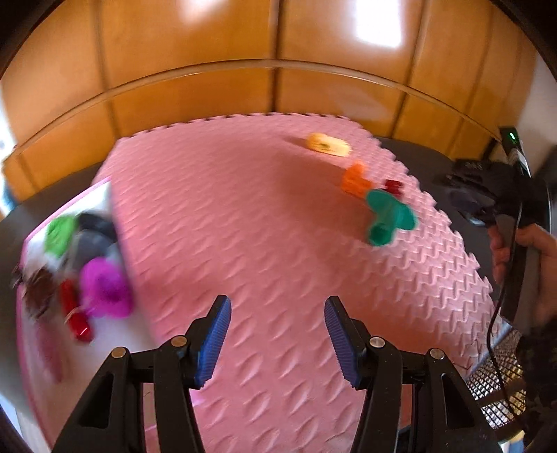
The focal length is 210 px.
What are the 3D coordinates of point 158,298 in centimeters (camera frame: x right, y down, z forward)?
(-10.8, 4.9, 16.8)

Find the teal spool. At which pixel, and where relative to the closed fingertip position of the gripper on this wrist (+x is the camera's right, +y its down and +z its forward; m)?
(387, 217), offset (0.118, -0.062, 0.076)

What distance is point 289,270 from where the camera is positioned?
0.200 meters

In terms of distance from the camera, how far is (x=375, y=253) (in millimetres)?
220

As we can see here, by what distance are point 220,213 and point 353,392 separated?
0.222 meters

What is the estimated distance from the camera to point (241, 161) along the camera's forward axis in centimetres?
30.0

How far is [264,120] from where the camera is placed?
40.3 cm

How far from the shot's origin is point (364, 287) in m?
0.195

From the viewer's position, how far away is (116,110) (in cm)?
30.6

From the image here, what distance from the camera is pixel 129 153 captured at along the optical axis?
0.311 metres

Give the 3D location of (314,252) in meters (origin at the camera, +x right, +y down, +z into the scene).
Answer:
(0.037, 0.009, 0.215)

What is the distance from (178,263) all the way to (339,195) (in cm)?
21.2

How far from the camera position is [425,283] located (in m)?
0.201

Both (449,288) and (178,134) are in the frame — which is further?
(178,134)

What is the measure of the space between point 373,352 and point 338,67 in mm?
550

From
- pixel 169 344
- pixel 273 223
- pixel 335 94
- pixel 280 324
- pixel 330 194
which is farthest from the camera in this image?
pixel 335 94

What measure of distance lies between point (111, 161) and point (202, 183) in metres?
0.233

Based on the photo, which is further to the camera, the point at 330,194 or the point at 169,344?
the point at 330,194
